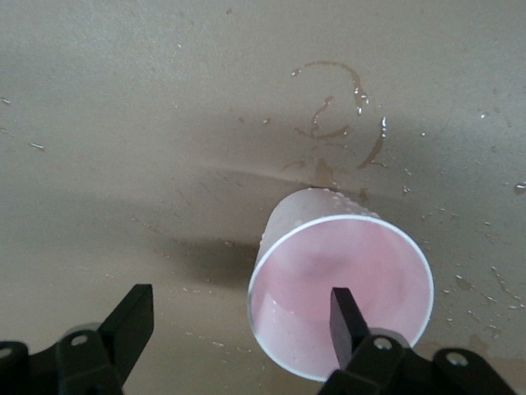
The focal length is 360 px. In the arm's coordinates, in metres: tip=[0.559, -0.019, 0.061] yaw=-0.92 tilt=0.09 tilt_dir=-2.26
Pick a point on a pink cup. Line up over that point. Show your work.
Pink cup: pixel (322, 243)
Where the gripper would land: (246, 253)
Offset right in the picture ~ 0.047 m
Offset up in the picture ~ 0.009 m
Picture right, in the arm's axes = (cos(yaw), sin(yaw)) = (cos(-0.92), sin(-0.92)) = (0.606, -0.796)
Picture up, in the arm's axes = (-sin(yaw), cos(yaw)) = (0.796, 0.606)
Move = offset right * picture right + offset up * picture up = 0.047 * (0.606, -0.796) + 0.009 * (0.796, 0.606) = (0.036, -0.032) m
Goal = tip + move = (0.559, -0.019) + (0.036, -0.032) = (0.595, -0.051) m
Length of the move = sqrt(0.036**2 + (-0.032)**2) = 0.048 m
Lined up before the move (within 0.02 m)? 0.048 >= 0.02, so no
